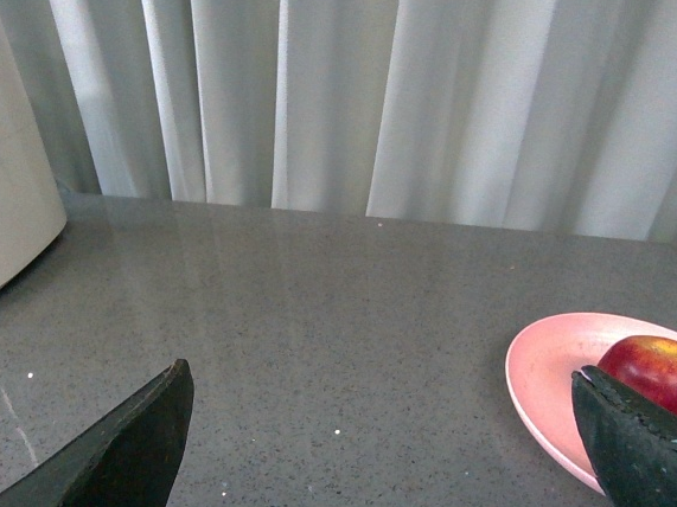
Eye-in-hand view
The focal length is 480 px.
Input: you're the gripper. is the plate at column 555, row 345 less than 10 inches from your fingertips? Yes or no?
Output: no
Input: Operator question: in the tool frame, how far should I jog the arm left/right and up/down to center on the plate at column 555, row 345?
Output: 8.2 inches to the right, then 8.6 inches down
